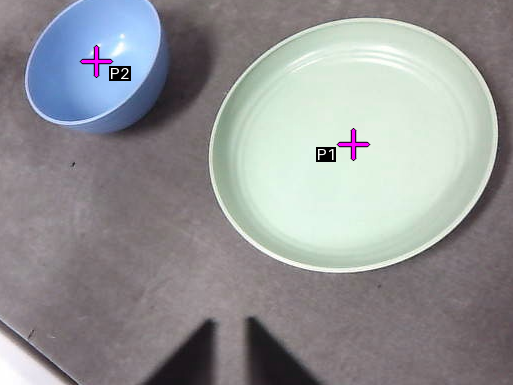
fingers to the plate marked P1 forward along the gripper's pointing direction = 241 millimeters
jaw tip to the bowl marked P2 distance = 397 millimeters
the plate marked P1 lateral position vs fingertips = Right 95 millimeters
